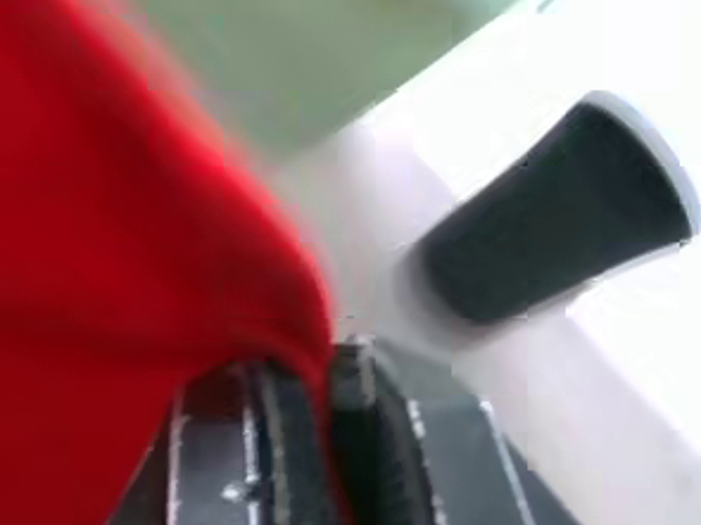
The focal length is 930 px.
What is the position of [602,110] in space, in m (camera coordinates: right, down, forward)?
(0.105, -0.064, 0.411)

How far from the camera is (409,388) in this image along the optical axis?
0.076 meters

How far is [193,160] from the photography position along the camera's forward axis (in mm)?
83

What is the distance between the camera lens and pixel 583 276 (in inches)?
18.06

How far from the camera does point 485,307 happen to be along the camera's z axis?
0.456m

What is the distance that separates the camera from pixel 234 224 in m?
0.083

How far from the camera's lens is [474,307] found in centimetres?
45.5

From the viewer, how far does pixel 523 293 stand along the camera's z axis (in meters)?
0.458

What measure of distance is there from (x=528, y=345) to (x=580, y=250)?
63 mm

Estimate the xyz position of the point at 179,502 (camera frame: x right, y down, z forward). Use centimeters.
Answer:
(-1.2, 1.7, 6.5)

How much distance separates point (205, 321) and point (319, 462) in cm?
2.4

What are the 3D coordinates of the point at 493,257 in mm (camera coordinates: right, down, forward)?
(65, -2, 449)

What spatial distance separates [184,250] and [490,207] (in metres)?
0.370

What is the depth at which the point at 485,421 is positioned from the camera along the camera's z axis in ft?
0.249

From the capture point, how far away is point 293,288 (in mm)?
84
